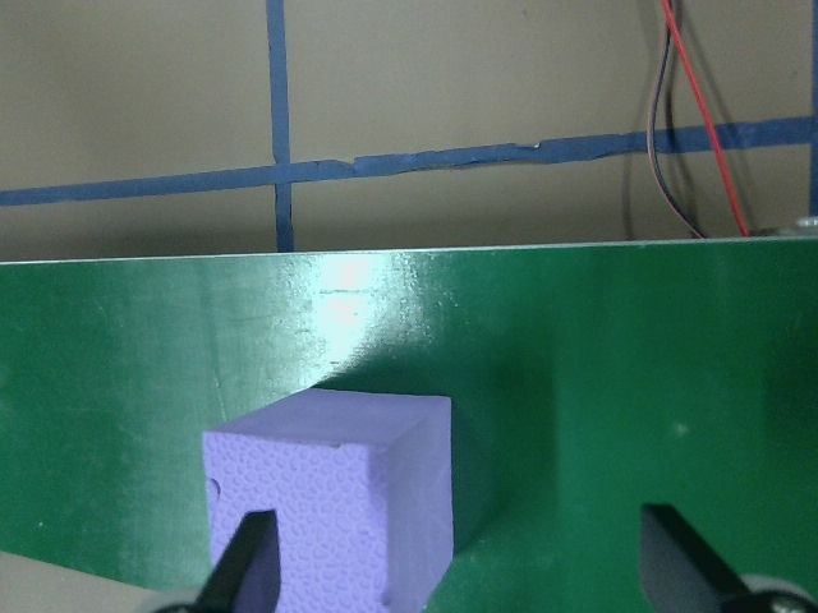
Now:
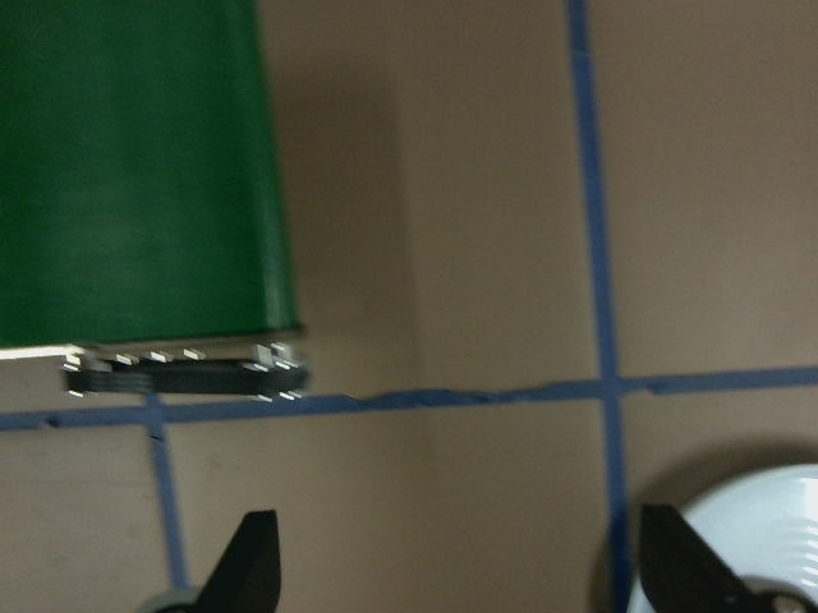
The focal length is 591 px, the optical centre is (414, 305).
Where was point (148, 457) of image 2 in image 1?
out of view
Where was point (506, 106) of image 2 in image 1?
out of view
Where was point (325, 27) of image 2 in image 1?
out of view
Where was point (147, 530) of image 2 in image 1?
out of view
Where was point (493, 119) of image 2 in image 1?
out of view
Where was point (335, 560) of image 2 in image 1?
out of view
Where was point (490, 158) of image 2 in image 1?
out of view
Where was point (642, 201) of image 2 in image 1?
out of view
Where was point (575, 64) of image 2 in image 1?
out of view
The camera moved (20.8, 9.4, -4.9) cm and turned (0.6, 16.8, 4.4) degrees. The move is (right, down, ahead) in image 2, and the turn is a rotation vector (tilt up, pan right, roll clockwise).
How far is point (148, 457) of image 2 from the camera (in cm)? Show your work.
Same point in image 1: out of view, so can't triangulate
Depth by eye ≈ 34.2 cm
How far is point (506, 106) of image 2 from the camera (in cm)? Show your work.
Same point in image 1: out of view, so can't triangulate
Depth by eye ≈ 31.1 cm
